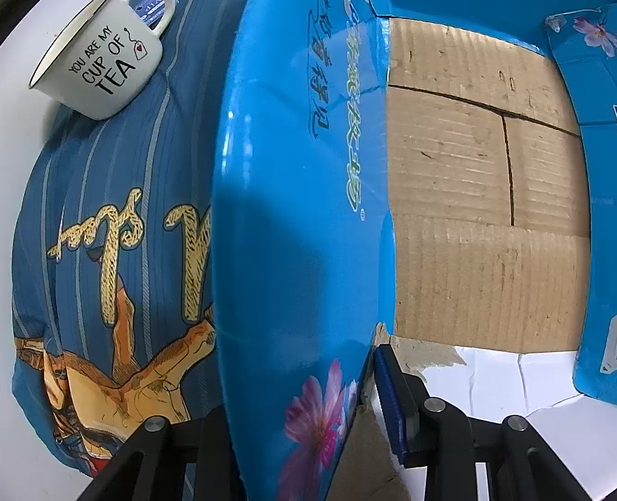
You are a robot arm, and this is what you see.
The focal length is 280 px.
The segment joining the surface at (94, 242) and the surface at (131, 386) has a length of 0.250m.
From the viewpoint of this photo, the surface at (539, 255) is 0.382m away.
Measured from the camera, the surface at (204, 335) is 0.383m away.
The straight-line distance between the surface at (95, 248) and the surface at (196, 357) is 0.257m.
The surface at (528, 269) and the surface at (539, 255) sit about 0.040m from each other.
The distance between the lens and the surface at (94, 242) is 0.385m.
